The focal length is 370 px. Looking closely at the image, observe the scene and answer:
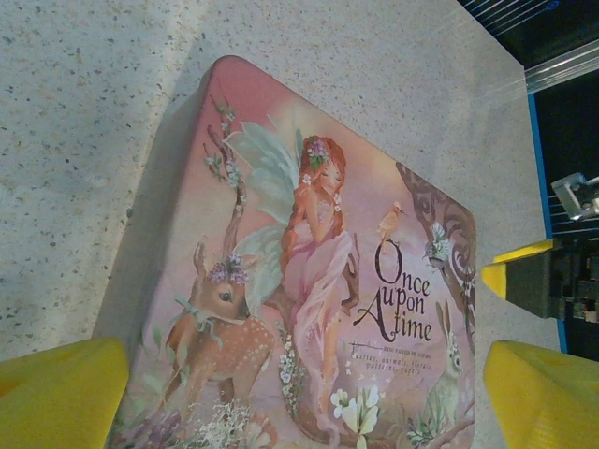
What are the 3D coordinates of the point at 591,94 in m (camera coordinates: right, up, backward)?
(0.565, 0.252, -0.698)

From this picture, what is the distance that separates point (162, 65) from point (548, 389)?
25.8 centimetres

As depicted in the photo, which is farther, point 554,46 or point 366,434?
point 554,46

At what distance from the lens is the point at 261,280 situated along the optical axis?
0.528ft

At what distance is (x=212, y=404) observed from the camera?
13.8cm

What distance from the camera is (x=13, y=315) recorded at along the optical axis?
0.564 ft

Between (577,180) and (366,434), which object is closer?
(366,434)

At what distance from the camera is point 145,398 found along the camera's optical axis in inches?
4.86

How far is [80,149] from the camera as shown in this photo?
0.20 m

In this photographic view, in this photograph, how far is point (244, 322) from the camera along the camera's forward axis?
15.3 centimetres

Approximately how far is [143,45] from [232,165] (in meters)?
0.14

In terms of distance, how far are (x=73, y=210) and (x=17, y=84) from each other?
0.228ft

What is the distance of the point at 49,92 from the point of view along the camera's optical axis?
19.5 centimetres

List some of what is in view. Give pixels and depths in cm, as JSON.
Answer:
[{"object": "pink illustrated tin", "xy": [308, 253], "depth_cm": 18.1}]

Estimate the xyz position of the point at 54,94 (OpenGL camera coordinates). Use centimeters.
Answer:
(-13.3, 7.0, -19.6)

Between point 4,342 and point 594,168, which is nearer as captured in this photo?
point 4,342

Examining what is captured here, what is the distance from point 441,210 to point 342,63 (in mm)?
185

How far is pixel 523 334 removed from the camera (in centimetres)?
53.3
